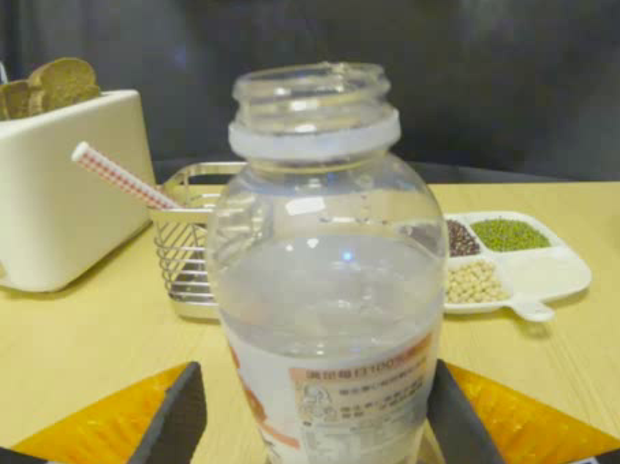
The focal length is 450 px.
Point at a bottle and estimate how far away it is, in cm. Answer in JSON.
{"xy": [325, 225], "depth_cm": 9.3}
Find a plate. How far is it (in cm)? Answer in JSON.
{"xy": [544, 273], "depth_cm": 32.2}
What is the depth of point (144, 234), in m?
0.448
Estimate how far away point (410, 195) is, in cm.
9.9
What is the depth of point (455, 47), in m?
0.586
